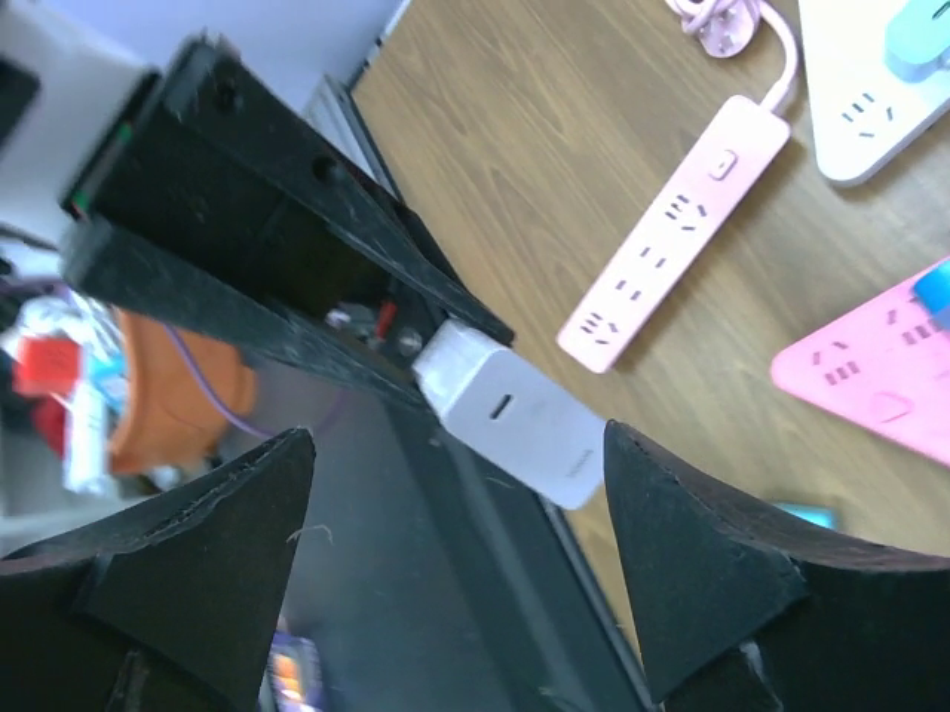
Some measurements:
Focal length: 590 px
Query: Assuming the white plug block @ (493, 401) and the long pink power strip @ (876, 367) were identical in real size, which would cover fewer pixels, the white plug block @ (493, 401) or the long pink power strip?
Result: The long pink power strip
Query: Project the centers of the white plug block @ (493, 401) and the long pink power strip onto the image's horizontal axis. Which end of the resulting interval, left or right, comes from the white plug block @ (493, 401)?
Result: Left
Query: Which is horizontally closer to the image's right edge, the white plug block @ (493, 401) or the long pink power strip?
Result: The long pink power strip
